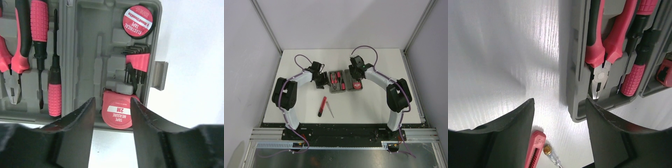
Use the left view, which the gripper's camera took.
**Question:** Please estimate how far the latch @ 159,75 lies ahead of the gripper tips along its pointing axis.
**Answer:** ~54 millimetres

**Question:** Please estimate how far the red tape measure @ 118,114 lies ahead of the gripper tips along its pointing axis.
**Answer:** ~21 millimetres

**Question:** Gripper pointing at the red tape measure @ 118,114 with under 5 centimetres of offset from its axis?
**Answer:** nope

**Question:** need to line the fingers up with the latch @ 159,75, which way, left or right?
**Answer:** right

